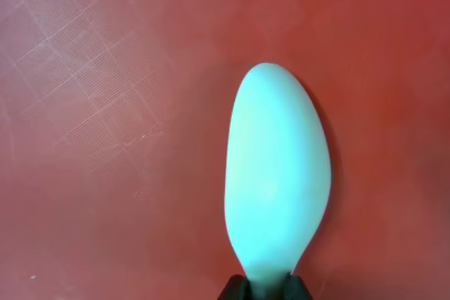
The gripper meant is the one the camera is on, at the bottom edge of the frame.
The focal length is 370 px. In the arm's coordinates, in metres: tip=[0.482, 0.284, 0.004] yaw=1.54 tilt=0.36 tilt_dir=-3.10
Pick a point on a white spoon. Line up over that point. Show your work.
White spoon: at (279, 160)
Where the gripper would land: (263, 293)
Gap right in the image ≈ 0.004 m
Gap up in the image ≈ 0.035 m
Image right, in the arm's axes = (cos(yaw), sin(yaw)) = (cos(1.54), sin(1.54)) = (0.031, 1.000)
Image up, in the arm's axes = (-sin(yaw), cos(yaw)) = (-1.000, 0.031)
Move = gap right × image right + gap up × image up = 0.004 × (0.031, 1.000) + 0.035 × (-1.000, 0.031) = (-0.035, 0.005) m
Target = tip + move = (0.482, 0.284) + (-0.035, 0.005) = (0.447, 0.289) m
Length of the move = √((-0.035)² + 0.005²) = 0.035 m
Lined up already (within 0.02 m)? 0.035 ≥ 0.02, so no
